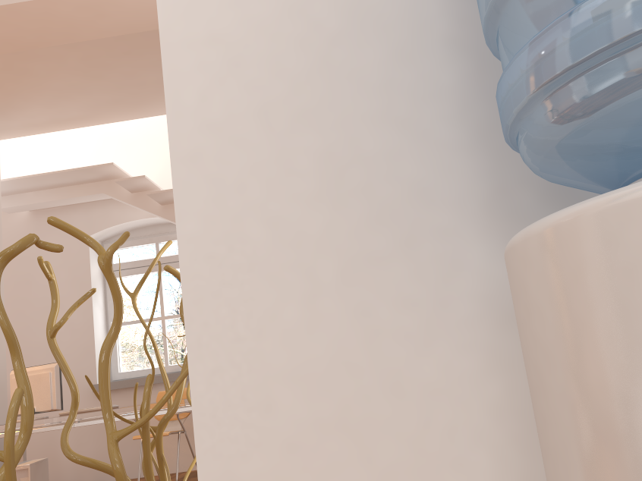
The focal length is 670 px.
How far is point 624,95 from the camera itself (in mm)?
435

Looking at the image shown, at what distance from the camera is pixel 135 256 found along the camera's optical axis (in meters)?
9.70

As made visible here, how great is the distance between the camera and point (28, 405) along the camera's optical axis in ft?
3.01

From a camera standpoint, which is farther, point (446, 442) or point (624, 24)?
point (446, 442)

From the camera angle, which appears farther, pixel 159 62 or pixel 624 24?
pixel 159 62

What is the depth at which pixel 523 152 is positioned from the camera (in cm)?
57

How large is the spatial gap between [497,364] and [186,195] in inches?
16.6

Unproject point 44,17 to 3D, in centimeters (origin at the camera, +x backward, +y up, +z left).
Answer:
(-387, 128, 158)

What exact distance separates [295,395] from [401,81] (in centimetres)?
40

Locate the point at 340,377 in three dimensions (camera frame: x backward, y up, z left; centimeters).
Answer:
(-77, -16, -2)

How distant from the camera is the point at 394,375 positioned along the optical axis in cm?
77

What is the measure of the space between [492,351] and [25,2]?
3746 mm

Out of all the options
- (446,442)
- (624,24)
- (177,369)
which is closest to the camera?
(624,24)

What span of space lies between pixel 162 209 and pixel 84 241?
19.4 feet

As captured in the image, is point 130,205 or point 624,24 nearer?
point 624,24

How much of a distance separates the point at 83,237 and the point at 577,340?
2.83 ft

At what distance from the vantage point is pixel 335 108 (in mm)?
834

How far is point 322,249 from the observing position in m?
0.80

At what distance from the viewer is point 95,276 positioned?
763cm

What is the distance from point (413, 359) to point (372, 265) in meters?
0.12

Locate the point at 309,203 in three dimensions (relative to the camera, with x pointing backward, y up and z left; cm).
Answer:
(-81, 4, 1)

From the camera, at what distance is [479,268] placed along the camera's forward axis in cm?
78

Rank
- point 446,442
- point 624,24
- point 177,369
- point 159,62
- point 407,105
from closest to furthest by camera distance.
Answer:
point 624,24 < point 446,442 < point 407,105 < point 159,62 < point 177,369
